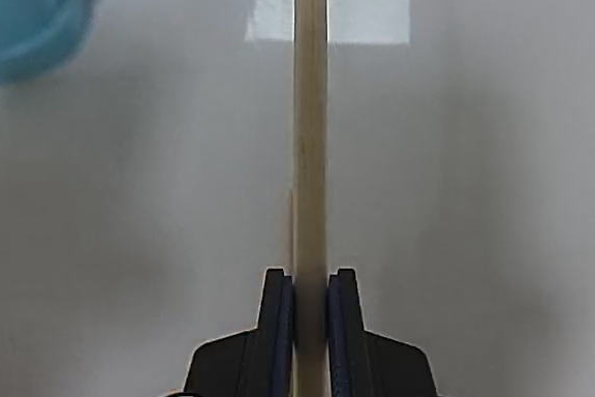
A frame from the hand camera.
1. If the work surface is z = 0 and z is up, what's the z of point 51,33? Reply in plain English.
Point 51,33 is 0.7 in above the work surface.
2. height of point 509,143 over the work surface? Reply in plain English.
Relative to the work surface, the height of point 509,143 is 0.0 in.
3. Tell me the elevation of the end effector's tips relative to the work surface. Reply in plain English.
The fingertips are 4.3 in off the work surface.
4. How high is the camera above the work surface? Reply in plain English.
The lens's height over the work surface is 9.5 in.
